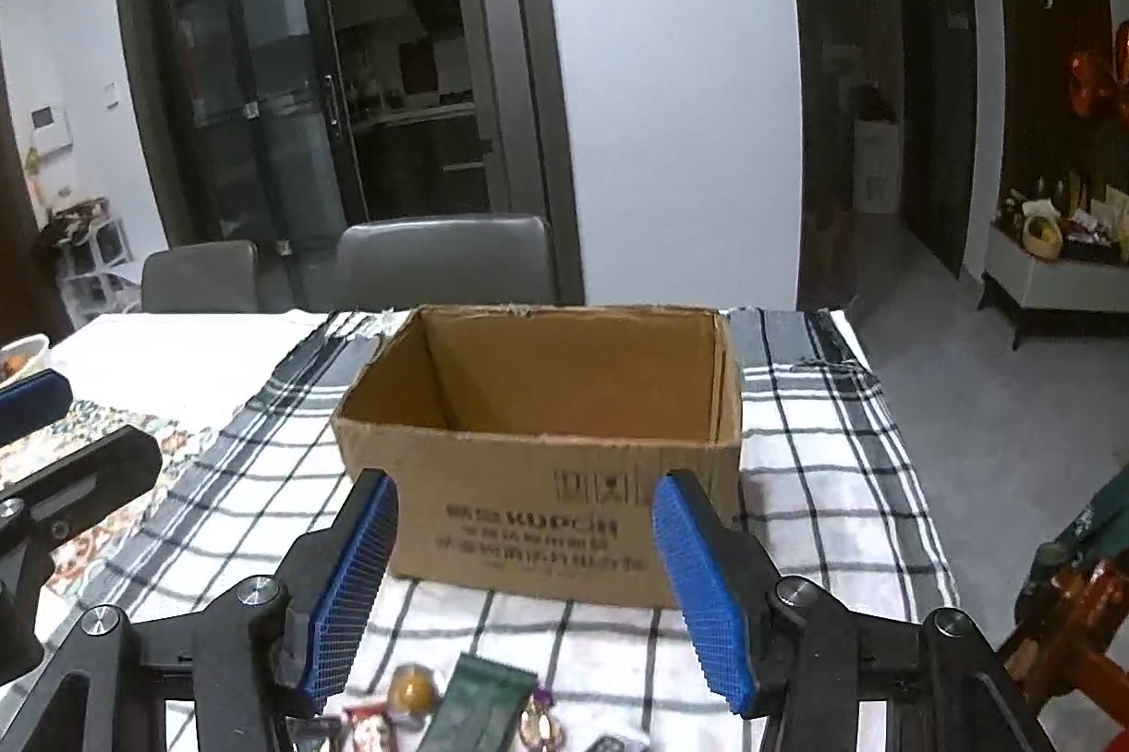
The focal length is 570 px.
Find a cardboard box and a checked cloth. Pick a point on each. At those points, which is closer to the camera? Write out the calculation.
Cardboard box: pixel (519, 501), depth ≈ 30.7 cm
Checked cloth: pixel (828, 489), depth ≈ 40.2 cm
Compare the depths: 30.7 < 40.2
Closer to the camera: cardboard box
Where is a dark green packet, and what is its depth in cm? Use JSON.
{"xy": [463, 747], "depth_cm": 25.6}
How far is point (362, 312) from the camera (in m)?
0.834
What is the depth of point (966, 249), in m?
2.079
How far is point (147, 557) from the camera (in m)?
0.412
